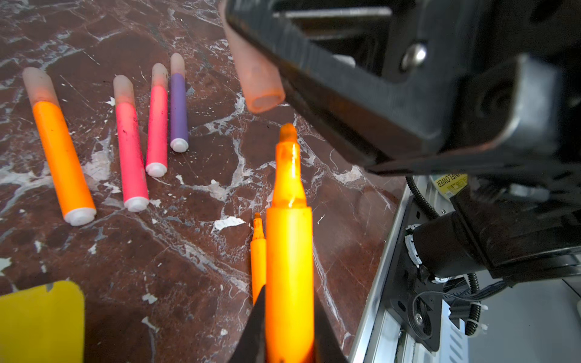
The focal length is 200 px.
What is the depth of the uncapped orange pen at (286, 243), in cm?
6.7
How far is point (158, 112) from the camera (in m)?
0.198
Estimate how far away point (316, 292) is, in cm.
19.2
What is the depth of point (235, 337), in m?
0.148
